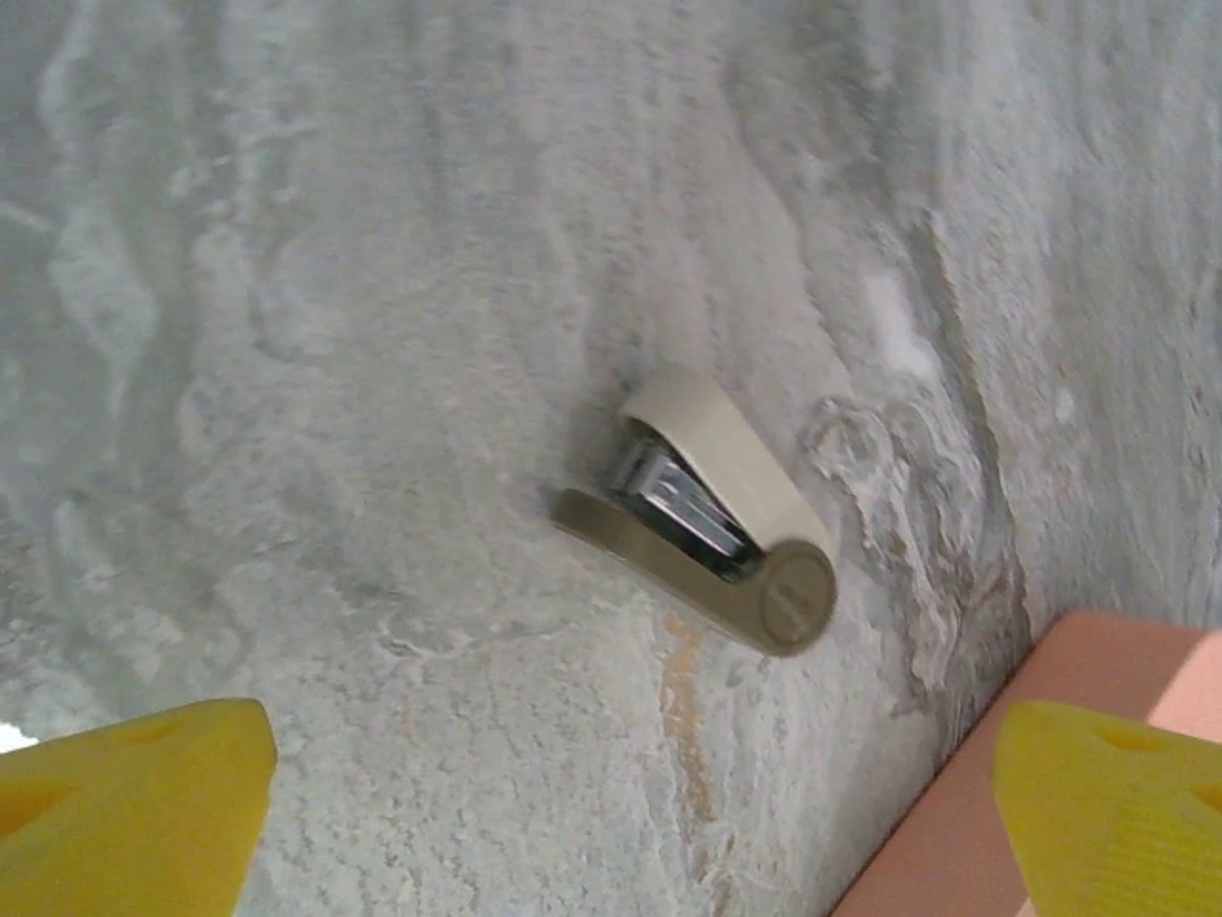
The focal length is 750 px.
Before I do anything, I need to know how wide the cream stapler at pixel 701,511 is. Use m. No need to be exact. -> About 0.04 m, judging by the image.
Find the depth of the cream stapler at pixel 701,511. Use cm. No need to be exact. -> The cream stapler at pixel 701,511 sits about 15 cm away.
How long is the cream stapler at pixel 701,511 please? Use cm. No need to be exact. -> 5 cm or so.
